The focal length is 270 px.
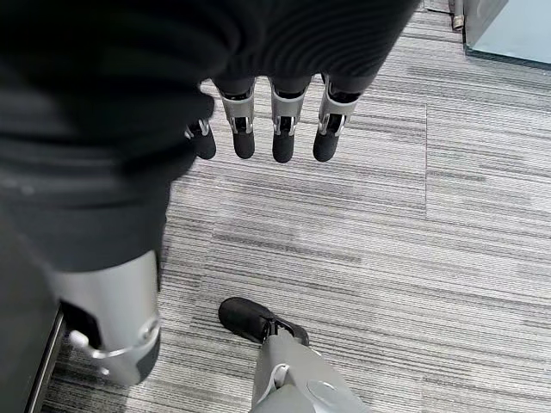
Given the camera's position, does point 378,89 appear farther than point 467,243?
Yes

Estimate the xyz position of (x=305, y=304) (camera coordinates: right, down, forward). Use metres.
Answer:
(0.086, 0.170, 0.540)

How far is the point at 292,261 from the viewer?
566mm

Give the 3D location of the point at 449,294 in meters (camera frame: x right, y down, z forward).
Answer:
(0.364, 0.147, 0.528)

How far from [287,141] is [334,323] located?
0.439m

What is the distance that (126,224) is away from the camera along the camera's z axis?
2.43 inches

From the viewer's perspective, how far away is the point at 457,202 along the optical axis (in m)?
0.578

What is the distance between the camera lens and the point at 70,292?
65mm

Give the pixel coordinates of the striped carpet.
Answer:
[413, 259]

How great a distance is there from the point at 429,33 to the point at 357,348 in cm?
80.6

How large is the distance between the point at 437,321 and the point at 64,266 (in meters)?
0.619

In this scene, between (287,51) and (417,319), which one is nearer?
(287,51)

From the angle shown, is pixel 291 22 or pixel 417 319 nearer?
pixel 291 22

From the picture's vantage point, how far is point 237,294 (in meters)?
0.556

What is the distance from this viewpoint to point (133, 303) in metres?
0.075

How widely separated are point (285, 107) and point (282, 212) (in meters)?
0.450

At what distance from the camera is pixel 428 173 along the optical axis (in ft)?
1.972

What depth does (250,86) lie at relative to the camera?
128 mm
